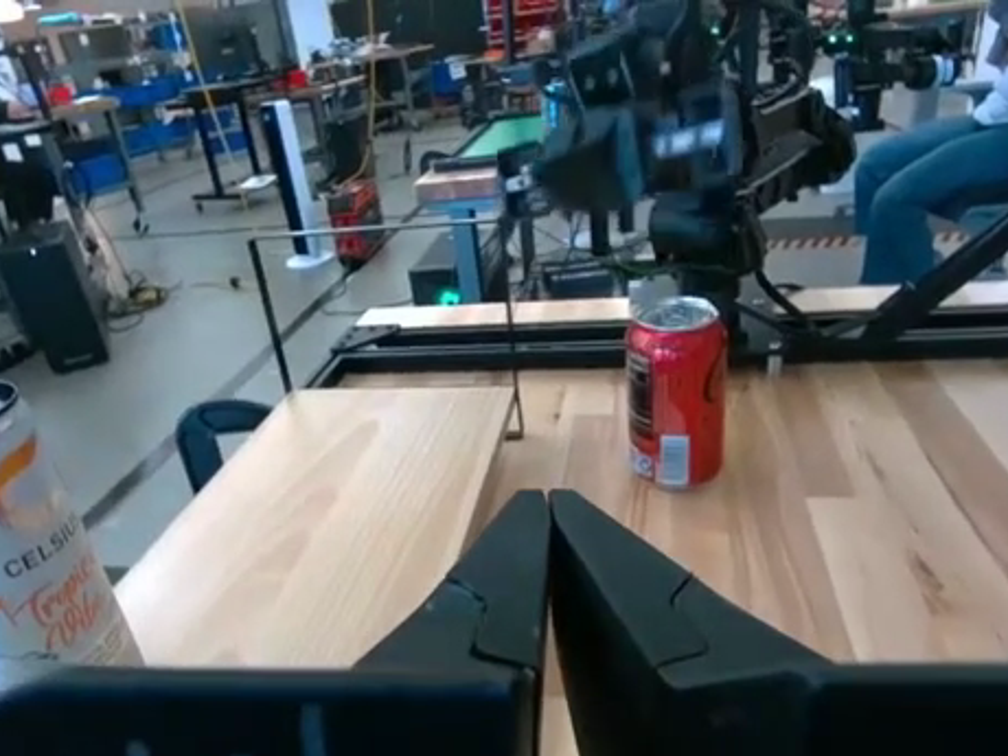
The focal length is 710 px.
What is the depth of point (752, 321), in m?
0.669
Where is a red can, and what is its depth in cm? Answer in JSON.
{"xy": [678, 336], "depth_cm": 44.2}
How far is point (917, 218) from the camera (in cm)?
216.3
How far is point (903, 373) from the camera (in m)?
0.599
